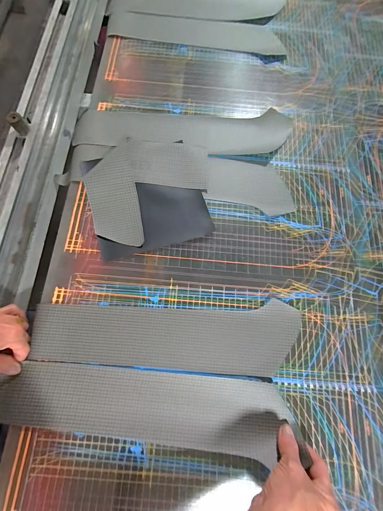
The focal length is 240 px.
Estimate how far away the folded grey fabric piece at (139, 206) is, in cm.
44.2
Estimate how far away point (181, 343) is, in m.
0.378
